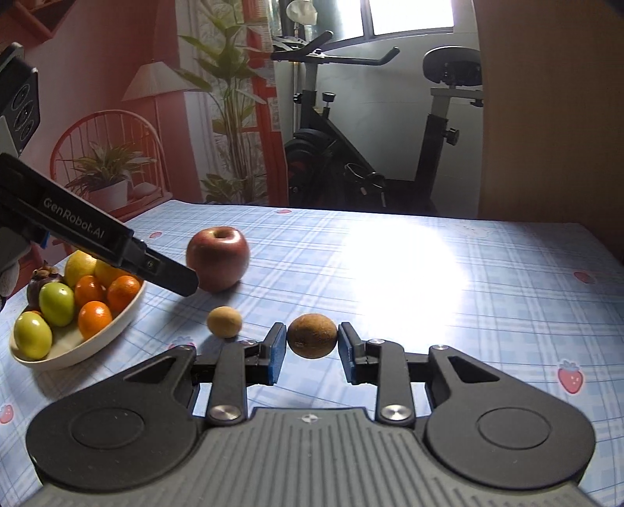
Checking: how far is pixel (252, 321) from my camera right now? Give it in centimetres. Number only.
24.2
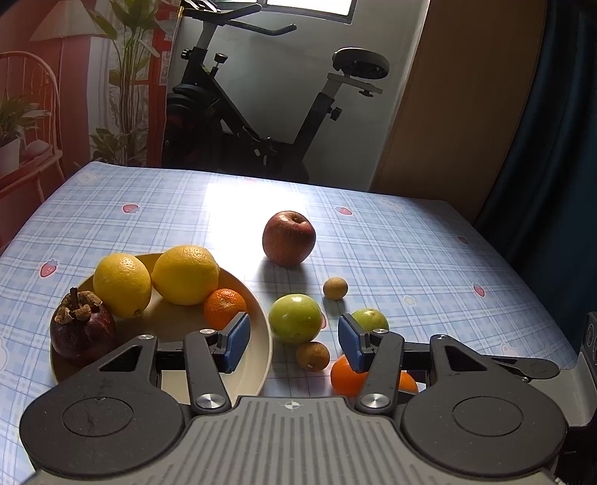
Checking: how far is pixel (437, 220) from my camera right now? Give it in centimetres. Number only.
52.7
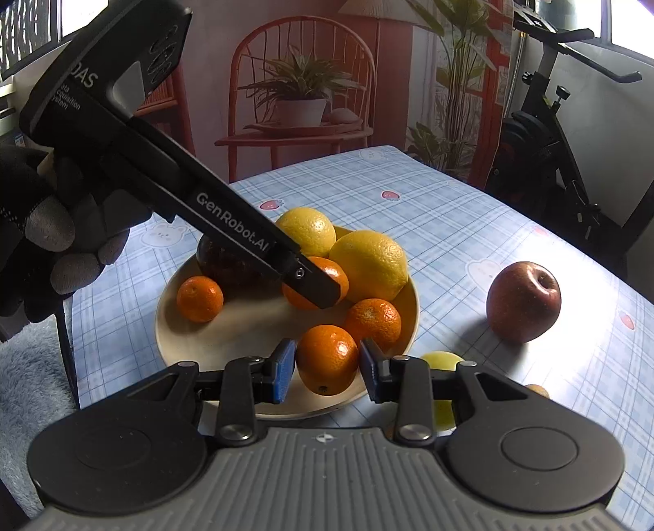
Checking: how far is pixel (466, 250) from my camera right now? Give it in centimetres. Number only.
30.2
